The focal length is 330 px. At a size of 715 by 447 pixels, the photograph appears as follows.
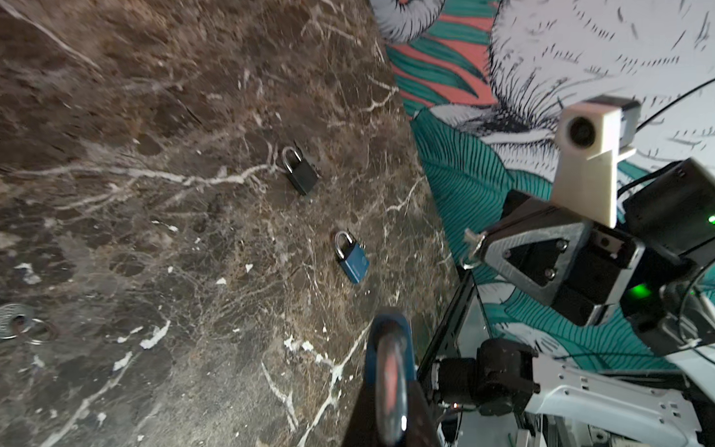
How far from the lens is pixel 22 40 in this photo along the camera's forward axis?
0.22m

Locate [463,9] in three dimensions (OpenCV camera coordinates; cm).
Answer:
(21.1, -39.7, 62.1)

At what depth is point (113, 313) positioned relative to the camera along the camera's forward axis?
0.23m

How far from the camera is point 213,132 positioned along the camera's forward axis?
310 mm

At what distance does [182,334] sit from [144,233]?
0.07 m

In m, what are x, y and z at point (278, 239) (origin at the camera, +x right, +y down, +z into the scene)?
(-0.077, 0.014, 0.345)

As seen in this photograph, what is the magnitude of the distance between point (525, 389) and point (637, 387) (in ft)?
0.47

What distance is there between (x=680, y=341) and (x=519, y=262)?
0.18 m

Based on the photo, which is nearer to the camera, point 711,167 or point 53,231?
point 53,231

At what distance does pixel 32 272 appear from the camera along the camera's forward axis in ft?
0.67

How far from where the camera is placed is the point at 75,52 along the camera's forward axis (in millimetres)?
240

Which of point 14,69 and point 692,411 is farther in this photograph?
point 692,411

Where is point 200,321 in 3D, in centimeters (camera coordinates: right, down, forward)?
(-11.9, 7.0, 27.2)

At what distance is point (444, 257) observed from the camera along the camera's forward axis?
2.216ft

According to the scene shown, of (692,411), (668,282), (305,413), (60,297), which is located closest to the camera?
(60,297)

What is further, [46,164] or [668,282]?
[668,282]

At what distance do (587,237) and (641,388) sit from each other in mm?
323

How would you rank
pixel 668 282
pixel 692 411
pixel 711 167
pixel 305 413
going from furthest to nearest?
pixel 711 167 > pixel 692 411 > pixel 305 413 > pixel 668 282

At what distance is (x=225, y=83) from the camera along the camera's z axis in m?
0.33

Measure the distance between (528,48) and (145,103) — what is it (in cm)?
61.8

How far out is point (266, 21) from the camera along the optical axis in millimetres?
391

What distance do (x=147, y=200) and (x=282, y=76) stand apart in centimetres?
21.2

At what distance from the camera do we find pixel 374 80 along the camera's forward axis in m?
0.58
